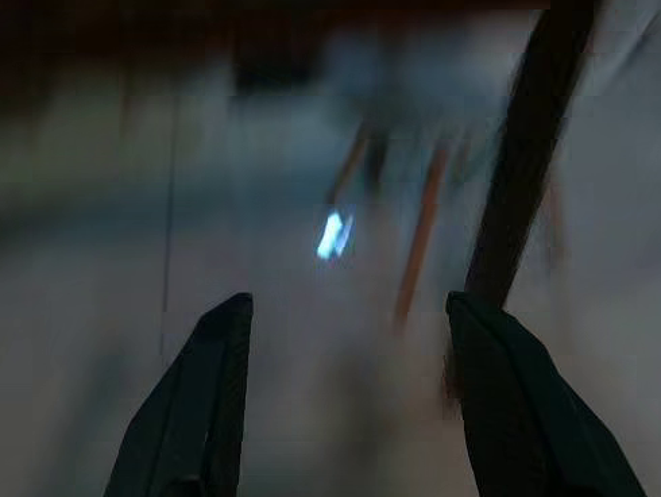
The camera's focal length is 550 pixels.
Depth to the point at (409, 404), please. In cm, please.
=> 90.7 cm
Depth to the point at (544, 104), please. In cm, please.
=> 52.3 cm
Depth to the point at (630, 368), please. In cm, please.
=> 94.4 cm
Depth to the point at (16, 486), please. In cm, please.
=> 83.5 cm
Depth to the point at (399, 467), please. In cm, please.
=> 85.0 cm
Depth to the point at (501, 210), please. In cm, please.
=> 62.4 cm
